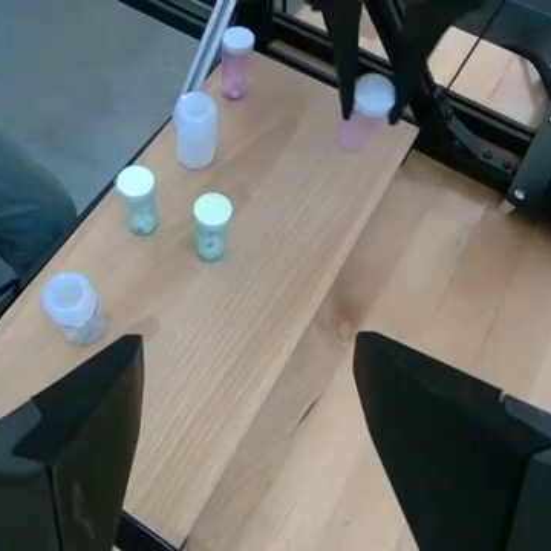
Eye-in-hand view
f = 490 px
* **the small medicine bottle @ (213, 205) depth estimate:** 34cm
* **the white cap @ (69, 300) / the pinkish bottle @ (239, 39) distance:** 26cm
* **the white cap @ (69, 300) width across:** 3cm
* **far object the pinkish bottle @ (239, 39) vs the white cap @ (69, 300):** The pinkish bottle
